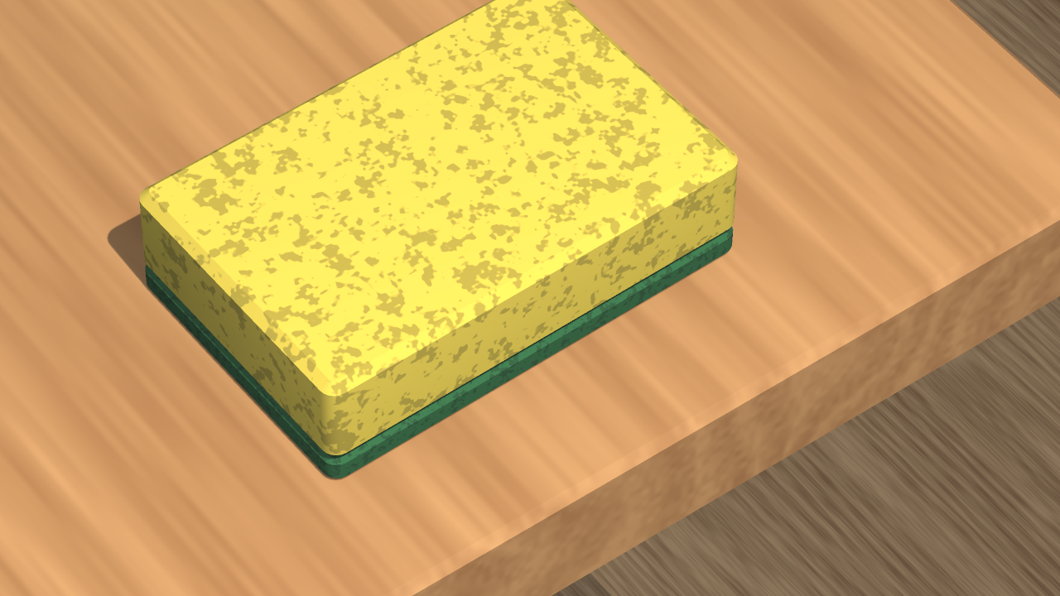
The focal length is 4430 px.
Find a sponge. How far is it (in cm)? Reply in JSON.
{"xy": [436, 225], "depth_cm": 85.5}
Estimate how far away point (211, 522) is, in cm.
84.2
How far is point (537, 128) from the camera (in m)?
0.872
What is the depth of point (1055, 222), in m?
0.897
